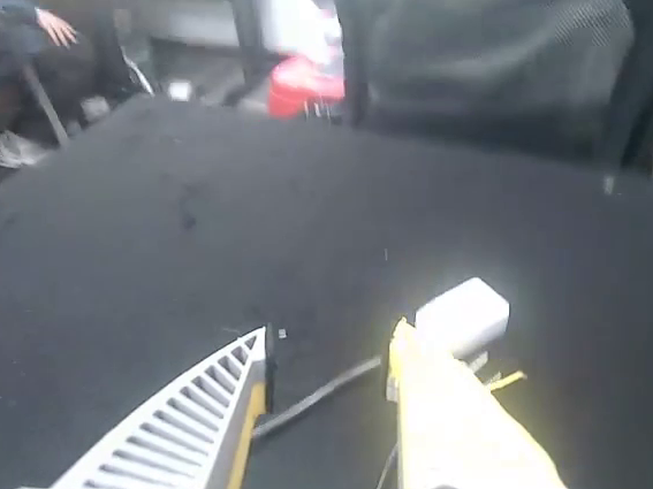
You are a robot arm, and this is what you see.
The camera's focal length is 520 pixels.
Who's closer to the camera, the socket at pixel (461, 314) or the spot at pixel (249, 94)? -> The socket at pixel (461, 314).
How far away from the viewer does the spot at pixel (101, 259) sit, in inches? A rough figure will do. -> 14 in.
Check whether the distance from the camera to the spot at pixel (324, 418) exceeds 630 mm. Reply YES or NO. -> NO.
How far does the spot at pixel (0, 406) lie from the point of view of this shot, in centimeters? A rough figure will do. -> 28 cm.
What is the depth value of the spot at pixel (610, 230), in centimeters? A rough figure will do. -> 36 cm.
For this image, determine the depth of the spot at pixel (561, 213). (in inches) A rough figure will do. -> 15 in.
